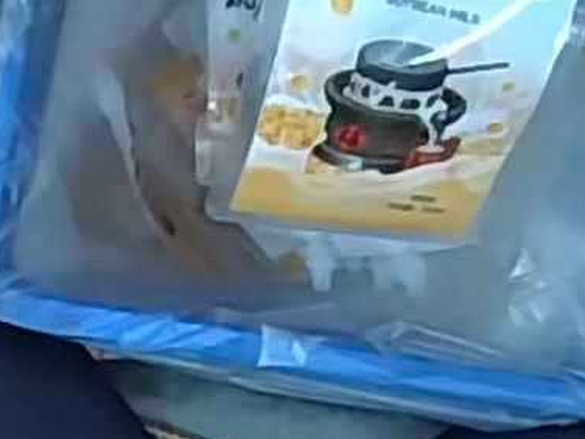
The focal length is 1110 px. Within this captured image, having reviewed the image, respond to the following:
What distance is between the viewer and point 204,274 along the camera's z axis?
711 millimetres

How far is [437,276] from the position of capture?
2.206 feet

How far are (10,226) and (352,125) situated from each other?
0.791 feet

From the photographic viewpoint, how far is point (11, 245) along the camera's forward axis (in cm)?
57.1

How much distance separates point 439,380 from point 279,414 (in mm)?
119

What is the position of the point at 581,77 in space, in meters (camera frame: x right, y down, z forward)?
(0.155, -0.076, 0.587)

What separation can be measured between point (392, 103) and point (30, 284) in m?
0.262

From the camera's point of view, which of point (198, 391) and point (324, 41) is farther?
point (198, 391)

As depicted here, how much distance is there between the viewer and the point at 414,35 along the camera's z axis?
369mm

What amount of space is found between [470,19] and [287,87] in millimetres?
66

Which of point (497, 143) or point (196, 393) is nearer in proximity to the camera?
point (497, 143)

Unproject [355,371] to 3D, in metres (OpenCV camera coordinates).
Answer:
(0.031, 0.075, 0.550)

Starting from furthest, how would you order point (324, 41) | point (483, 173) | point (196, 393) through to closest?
point (196, 393) > point (483, 173) > point (324, 41)

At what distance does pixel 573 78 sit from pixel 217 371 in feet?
0.805

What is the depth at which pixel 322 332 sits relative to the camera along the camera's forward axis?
0.567 metres

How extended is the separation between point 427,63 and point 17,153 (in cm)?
26.0

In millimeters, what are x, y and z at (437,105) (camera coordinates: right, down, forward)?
(51, -40, 383)

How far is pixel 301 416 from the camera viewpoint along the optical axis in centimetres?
64.1

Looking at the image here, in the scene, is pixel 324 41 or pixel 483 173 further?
pixel 483 173

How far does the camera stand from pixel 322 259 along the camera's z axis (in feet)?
2.184

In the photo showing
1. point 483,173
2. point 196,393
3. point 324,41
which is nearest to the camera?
point 324,41

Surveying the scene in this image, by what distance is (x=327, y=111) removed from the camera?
380mm

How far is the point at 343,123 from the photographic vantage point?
0.384 m
